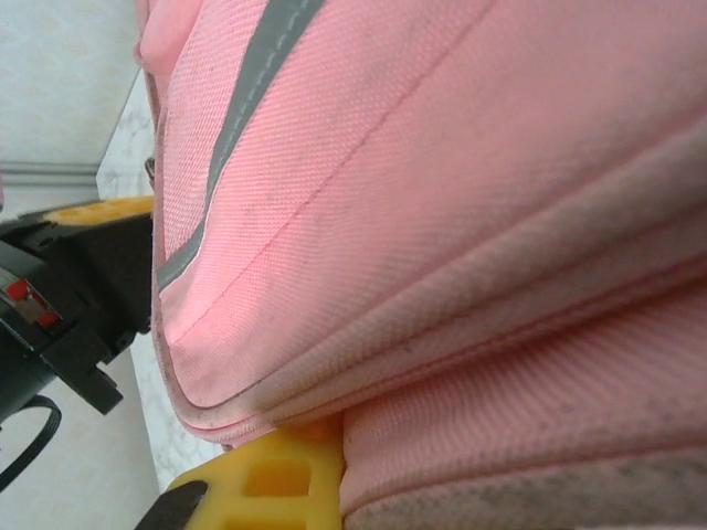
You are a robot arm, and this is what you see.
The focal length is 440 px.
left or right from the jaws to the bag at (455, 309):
right
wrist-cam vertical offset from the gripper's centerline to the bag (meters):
up: 0.043
